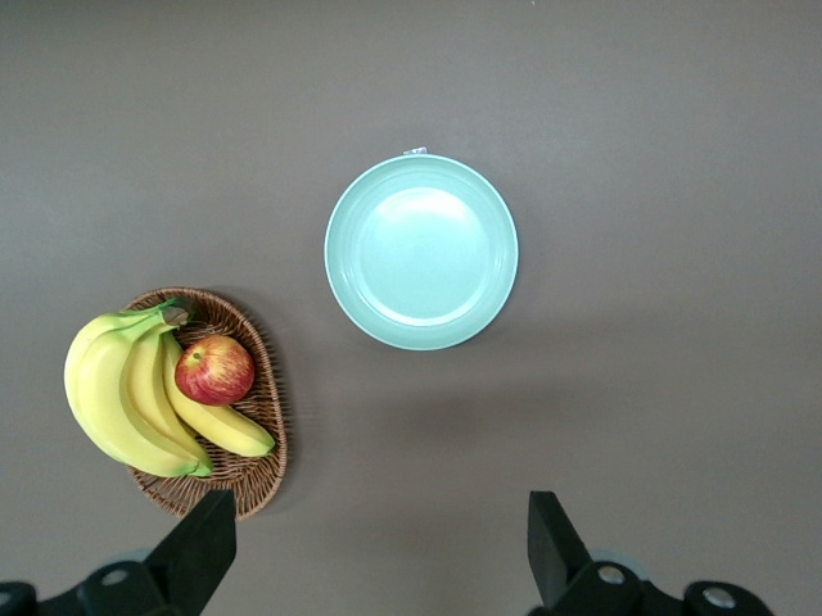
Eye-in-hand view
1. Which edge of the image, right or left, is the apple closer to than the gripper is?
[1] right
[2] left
[2]
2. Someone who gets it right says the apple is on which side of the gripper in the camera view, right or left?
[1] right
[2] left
[2]
